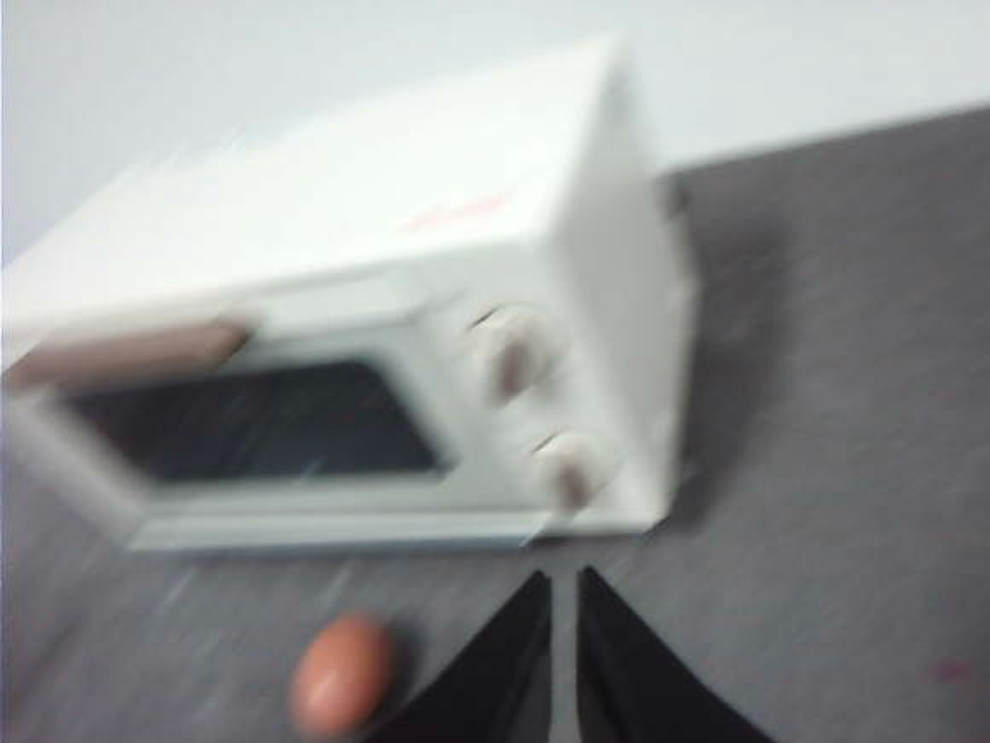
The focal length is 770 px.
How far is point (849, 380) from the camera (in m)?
0.454
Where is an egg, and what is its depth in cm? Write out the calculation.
Position in the image: (343, 673)
Edge pixels: (302, 658), (381, 698)
Size in pixels = sqrt((381 - 302)^2 + (698 - 658)^2) = 89 px
True size: about 4.4 cm
Distance = focal length * true size / size in pixels = 770 * 4.4 / 89 = 38.1 cm
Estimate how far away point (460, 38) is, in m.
0.678
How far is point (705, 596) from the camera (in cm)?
37.7
